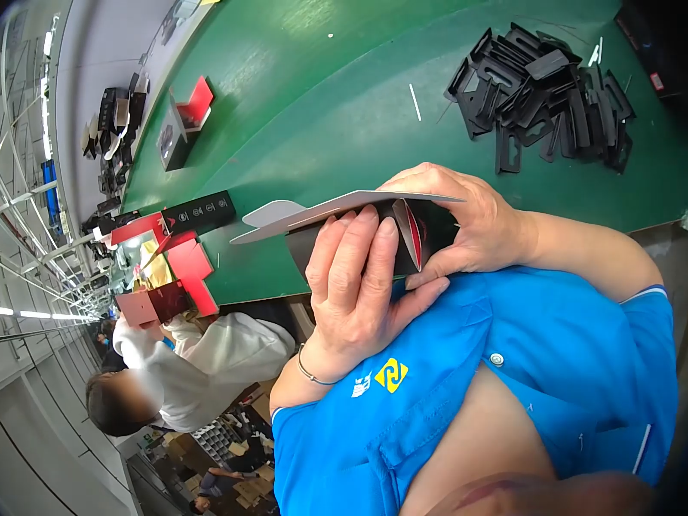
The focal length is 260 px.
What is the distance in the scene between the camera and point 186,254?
2.249 ft

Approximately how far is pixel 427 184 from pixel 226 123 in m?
0.475

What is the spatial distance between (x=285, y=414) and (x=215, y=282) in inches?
19.83

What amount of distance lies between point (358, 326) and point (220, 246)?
527mm

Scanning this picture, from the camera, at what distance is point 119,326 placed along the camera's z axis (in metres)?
0.451

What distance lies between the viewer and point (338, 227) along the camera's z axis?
16.4 cm

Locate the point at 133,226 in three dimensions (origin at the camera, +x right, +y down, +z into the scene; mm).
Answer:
(-368, -61, 352)

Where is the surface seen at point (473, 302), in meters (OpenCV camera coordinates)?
(0.108, 0.035, 0.198)

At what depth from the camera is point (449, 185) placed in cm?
14.9

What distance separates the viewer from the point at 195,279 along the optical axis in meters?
0.712

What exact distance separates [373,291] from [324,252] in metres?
0.039

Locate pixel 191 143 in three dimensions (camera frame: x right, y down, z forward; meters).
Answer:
(-0.378, -0.297, 0.538)

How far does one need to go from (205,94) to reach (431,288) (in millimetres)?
580

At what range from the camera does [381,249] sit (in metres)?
0.156

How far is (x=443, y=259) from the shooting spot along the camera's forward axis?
0.595 feet

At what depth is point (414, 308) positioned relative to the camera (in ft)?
0.624

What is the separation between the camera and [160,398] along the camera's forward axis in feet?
1.354

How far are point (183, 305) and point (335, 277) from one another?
0.821 meters
